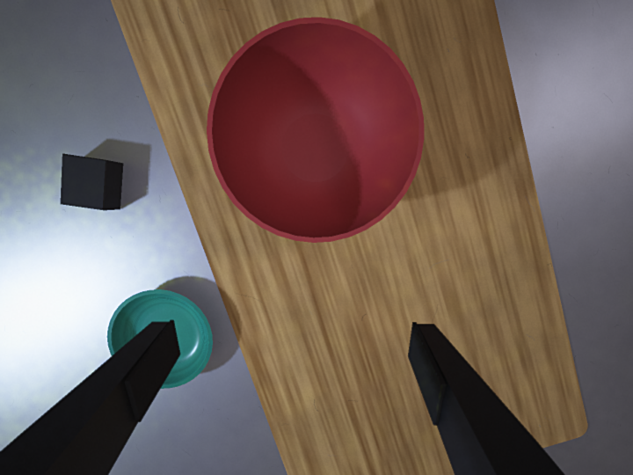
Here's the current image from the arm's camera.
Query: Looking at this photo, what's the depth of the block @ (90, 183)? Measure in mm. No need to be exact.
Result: Roughly 208 millimeters.
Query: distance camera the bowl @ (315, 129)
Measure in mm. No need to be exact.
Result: Roughly 220 millimeters.
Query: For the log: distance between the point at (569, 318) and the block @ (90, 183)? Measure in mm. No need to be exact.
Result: Roughly 375 millimeters.
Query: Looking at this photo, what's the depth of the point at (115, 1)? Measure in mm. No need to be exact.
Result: Roughly 210 millimeters.
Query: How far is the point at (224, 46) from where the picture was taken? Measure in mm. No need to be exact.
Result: Roughly 215 millimeters.
